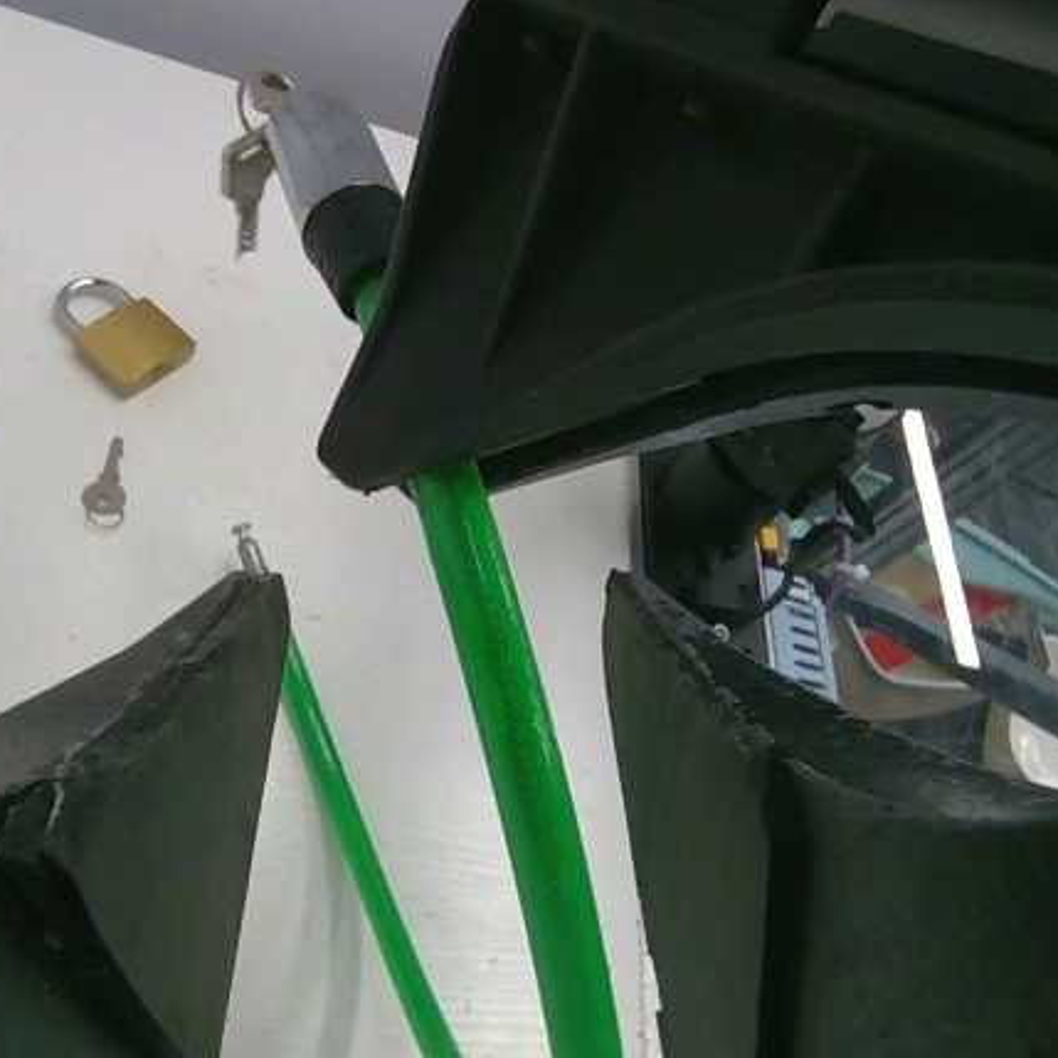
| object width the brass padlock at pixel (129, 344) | 1.9 inches. |
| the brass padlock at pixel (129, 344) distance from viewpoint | 19.5 inches. |
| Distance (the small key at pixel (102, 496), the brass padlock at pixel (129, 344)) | 3.3 inches. |
